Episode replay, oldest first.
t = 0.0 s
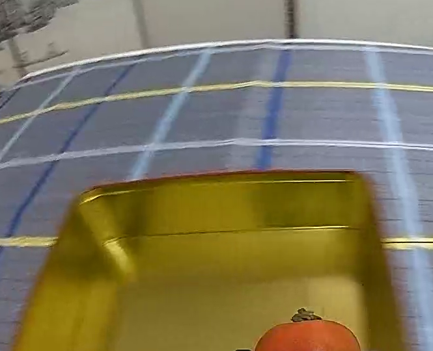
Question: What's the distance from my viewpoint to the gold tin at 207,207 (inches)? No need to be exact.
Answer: 9 inches.

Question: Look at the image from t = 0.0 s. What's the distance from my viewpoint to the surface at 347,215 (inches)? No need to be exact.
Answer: 9 inches.

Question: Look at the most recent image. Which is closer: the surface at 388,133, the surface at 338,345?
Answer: The surface at 338,345.

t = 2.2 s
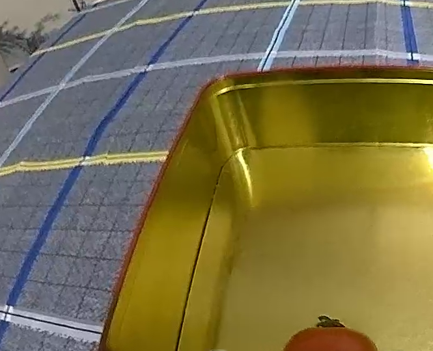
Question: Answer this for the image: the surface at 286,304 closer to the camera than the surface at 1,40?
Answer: Yes.

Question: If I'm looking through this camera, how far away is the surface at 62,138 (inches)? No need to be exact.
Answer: 11 inches.

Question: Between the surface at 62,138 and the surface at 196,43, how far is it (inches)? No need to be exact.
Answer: 5 inches.

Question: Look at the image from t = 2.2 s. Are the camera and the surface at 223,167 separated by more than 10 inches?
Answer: No.

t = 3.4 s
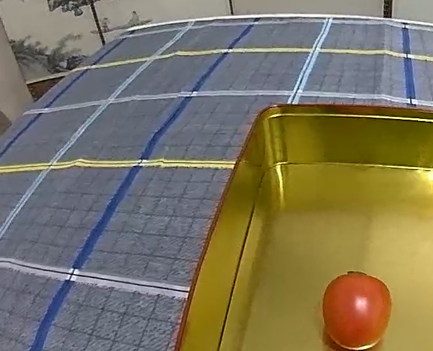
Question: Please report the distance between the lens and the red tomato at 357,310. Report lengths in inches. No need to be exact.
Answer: 6 inches.

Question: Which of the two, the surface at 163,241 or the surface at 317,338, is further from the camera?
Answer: The surface at 163,241.

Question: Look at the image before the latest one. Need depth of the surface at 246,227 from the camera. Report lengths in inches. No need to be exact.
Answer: 7 inches.

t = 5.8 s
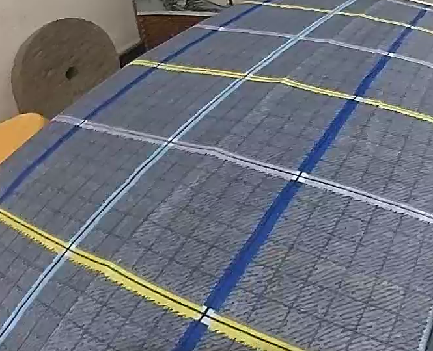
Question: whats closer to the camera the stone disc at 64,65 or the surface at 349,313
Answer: The surface at 349,313.

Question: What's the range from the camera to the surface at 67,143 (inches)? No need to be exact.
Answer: 13 inches.

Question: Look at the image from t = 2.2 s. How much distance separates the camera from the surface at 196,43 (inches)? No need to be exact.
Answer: 13 inches.

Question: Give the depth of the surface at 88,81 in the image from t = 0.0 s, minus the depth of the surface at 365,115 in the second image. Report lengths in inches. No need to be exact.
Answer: 13 inches.

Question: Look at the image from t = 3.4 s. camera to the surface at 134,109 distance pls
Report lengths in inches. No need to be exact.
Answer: 16 inches.

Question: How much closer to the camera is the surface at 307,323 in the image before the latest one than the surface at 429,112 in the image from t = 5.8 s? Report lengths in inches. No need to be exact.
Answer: 4 inches.

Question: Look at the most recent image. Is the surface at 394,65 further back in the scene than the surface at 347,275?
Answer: Yes.

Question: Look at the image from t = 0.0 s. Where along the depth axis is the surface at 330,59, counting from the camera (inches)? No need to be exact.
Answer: 18 inches.

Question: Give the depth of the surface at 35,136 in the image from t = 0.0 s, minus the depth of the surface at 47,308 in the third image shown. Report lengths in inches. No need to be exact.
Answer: 8 inches.

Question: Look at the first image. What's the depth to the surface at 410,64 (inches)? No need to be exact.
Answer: 17 inches.

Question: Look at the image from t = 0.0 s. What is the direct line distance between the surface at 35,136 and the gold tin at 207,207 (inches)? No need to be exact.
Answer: 11 inches.

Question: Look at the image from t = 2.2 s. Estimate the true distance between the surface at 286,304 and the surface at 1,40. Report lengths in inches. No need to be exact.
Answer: 66 inches.

